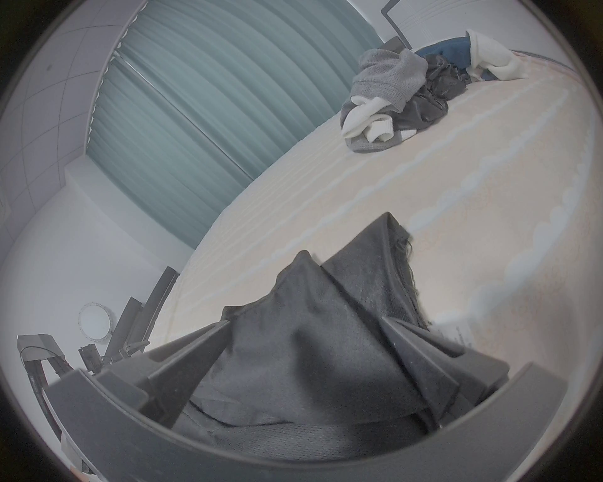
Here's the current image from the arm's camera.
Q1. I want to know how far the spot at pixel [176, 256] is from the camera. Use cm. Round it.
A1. 203 cm

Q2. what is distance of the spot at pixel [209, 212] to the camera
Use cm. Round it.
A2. 183 cm

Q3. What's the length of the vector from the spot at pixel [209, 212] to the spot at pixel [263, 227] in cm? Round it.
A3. 185 cm

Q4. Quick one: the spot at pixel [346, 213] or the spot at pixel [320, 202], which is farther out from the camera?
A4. the spot at pixel [320, 202]

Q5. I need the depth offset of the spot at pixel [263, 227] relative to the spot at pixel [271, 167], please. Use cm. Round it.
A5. -70 cm

